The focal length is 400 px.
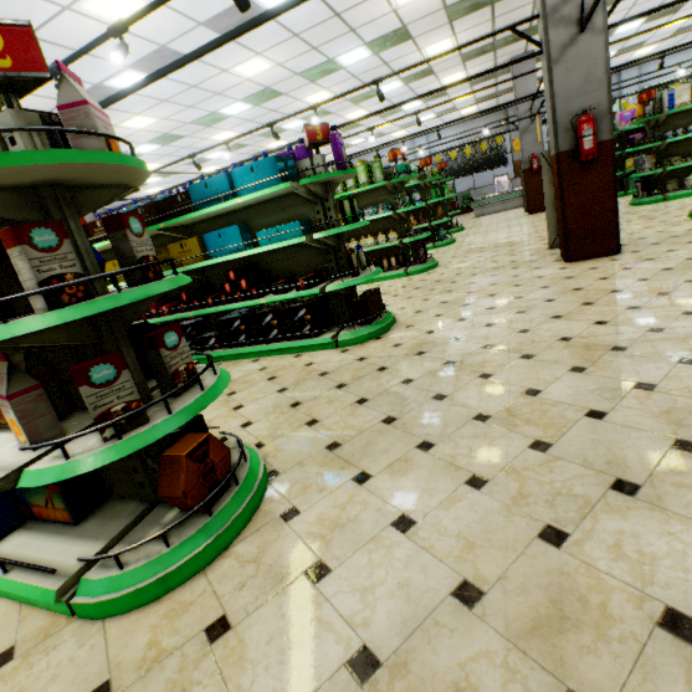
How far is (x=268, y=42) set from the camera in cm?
755

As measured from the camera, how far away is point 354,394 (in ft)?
11.1

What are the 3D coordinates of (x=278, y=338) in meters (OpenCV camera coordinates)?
(-0.86, -0.10, 5.04)

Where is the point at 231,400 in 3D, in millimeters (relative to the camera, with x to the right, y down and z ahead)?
(-1139, 538, 3948)

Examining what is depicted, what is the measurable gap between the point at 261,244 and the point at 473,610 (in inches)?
168

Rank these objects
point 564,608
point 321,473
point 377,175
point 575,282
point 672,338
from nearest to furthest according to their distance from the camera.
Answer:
point 564,608 < point 321,473 < point 672,338 < point 575,282 < point 377,175

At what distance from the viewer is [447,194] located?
1409 centimetres

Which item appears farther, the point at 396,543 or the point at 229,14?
the point at 229,14

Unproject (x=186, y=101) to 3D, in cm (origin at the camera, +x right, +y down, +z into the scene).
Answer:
(-384, -590, 931)

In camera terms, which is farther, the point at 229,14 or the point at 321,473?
the point at 229,14

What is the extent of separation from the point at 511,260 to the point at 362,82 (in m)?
7.72

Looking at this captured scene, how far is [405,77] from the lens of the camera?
11.8 metres

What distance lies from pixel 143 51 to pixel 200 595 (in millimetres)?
8458

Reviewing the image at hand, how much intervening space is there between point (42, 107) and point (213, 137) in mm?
5689

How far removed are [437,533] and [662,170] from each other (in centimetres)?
1141

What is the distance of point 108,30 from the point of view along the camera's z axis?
125 inches

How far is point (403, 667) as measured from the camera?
133 centimetres

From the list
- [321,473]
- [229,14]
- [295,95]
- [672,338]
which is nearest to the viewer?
[321,473]

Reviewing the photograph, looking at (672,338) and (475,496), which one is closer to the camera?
(475,496)

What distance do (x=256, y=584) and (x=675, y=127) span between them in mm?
12556

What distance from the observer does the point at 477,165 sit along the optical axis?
2266 cm

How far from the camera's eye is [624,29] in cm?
1270

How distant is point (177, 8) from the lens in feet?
19.0
